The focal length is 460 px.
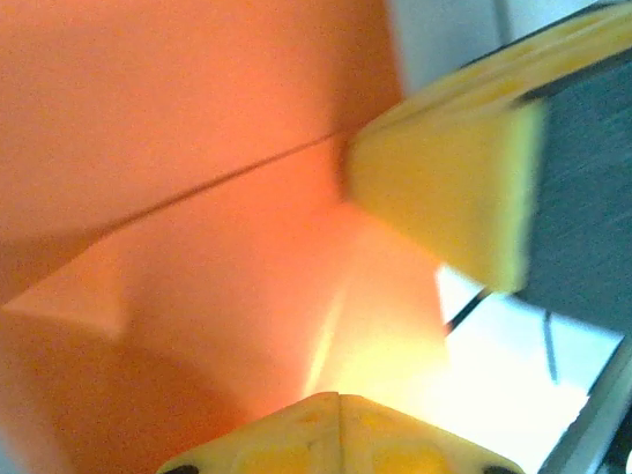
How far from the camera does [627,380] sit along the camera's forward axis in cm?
24.7

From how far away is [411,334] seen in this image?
122 mm

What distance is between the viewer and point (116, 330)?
7.4 centimetres

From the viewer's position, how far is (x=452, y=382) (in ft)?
0.448

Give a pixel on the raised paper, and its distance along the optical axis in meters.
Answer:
[169,145], 0.076 meters

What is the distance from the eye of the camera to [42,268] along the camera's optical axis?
0.067 metres

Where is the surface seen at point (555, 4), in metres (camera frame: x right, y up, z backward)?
(0.078, 0.076, -0.148)

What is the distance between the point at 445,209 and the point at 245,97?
0.041 m

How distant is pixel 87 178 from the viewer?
0.069 m

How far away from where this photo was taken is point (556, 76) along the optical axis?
0.072 meters

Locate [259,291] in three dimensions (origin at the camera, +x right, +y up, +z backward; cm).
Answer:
(-1.1, -1.1, -9.0)

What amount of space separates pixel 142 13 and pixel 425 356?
105mm

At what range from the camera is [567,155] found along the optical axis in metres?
0.067

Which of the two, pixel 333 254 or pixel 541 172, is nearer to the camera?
pixel 541 172

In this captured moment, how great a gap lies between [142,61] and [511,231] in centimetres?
6.4

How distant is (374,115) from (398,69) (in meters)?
0.013

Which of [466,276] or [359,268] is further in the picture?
[359,268]

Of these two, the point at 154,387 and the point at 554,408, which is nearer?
the point at 154,387
